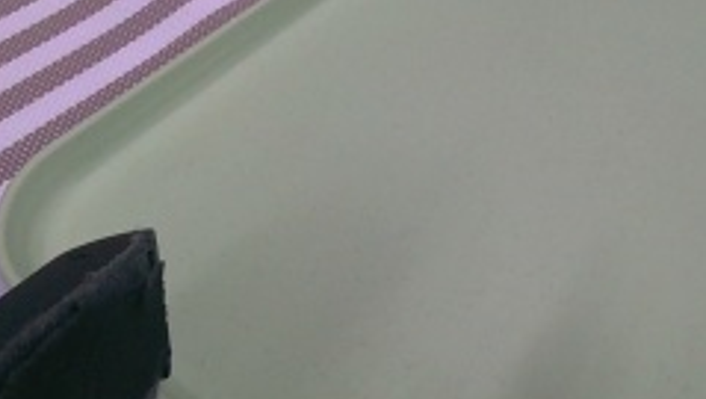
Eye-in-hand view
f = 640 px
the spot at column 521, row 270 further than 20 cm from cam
No.
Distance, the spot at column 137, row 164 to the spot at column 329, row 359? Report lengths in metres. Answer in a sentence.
The spot at column 329, row 359 lies at a distance from the spot at column 137, row 164 of about 0.085 m.
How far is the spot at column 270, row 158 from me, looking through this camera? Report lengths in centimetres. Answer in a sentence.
The estimated depth of the spot at column 270, row 158 from the camera is 19.8 cm.
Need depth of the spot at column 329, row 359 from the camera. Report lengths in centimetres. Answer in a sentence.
Looking through the camera, the spot at column 329, row 359 is about 15.8 cm away.
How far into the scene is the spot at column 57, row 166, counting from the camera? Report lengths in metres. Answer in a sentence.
Seen from the camera, the spot at column 57, row 166 lies at a depth of 0.188 m.
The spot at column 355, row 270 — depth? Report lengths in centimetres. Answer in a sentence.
The spot at column 355, row 270 is at a depth of 17.3 cm.
